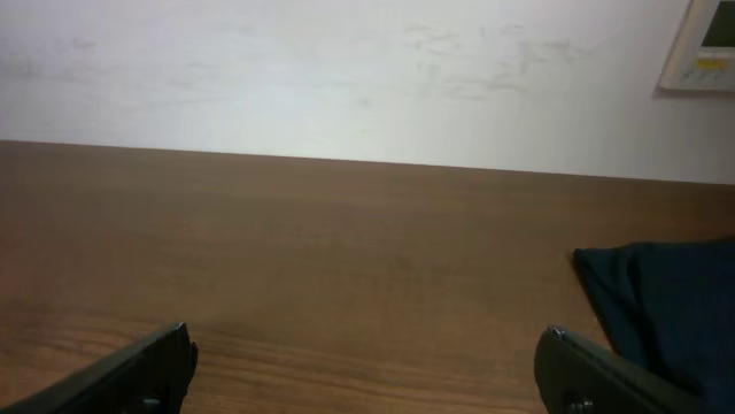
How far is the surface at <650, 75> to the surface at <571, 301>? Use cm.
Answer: 38.2
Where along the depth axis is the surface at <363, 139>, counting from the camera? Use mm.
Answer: 616
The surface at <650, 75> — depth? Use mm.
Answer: 518
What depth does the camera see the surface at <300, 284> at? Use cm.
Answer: 36.7
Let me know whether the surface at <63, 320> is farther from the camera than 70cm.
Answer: no
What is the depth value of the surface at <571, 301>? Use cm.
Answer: 34.9
